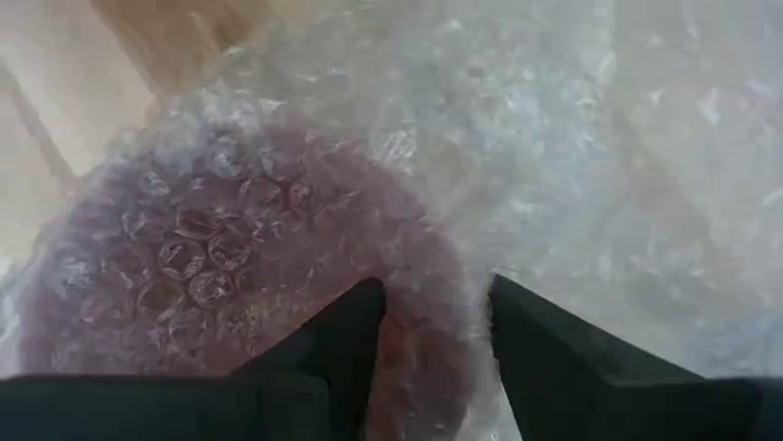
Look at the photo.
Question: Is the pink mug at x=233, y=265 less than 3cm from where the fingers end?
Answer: no

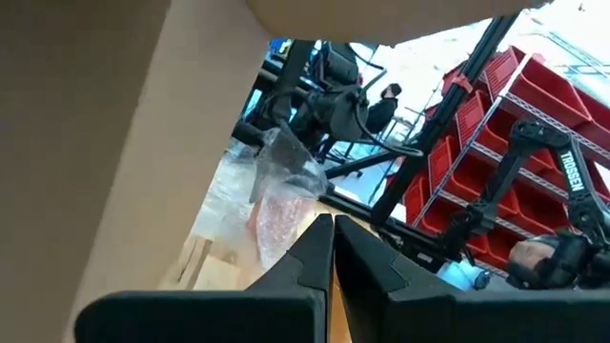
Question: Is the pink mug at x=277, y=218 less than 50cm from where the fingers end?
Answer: yes

